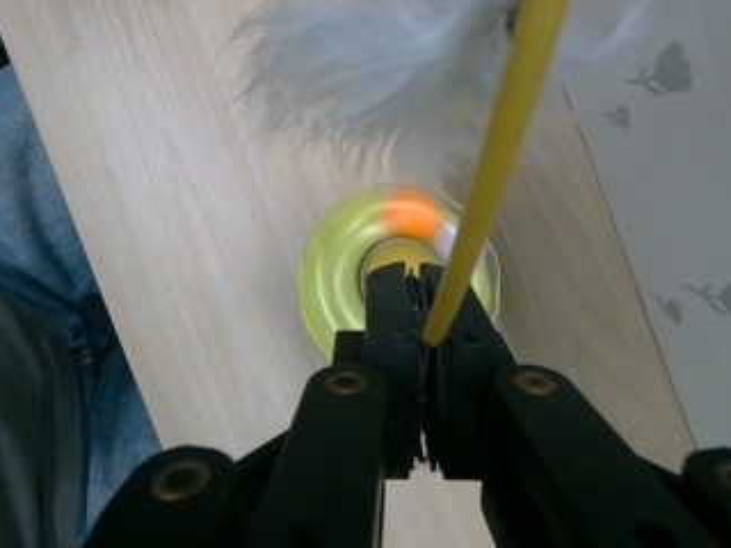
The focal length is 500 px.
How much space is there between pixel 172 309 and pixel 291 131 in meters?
0.120

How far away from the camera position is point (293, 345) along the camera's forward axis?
279 mm

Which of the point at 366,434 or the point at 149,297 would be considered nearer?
the point at 366,434

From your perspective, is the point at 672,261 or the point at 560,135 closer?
the point at 672,261

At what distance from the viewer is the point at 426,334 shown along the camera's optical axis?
89mm

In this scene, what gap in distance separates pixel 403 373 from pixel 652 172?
0.193 metres

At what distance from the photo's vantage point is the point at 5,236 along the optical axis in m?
0.306

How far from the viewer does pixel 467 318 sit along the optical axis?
9.1 cm

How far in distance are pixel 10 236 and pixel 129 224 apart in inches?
3.54

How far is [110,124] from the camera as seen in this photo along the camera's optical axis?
0.280 m

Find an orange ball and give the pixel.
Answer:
(412, 213)

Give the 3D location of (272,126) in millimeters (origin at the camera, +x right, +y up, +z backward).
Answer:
(-51, 82, -276)

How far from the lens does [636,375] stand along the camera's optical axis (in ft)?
0.904

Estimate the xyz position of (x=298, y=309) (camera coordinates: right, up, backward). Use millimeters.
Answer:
(-38, -20, -278)

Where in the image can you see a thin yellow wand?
[503, 147]

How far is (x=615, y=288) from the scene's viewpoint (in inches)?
10.82

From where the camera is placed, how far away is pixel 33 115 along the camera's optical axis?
28.2 centimetres

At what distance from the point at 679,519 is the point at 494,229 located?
0.236 m

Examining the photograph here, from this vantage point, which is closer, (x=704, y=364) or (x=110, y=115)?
(x=704, y=364)
